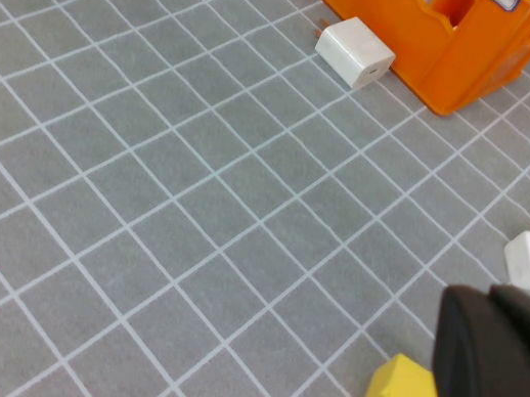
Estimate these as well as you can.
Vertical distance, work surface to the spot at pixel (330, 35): 22 millimetres
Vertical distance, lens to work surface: 350 millimetres
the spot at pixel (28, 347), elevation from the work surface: 0 millimetres
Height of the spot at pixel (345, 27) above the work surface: 24 millimetres
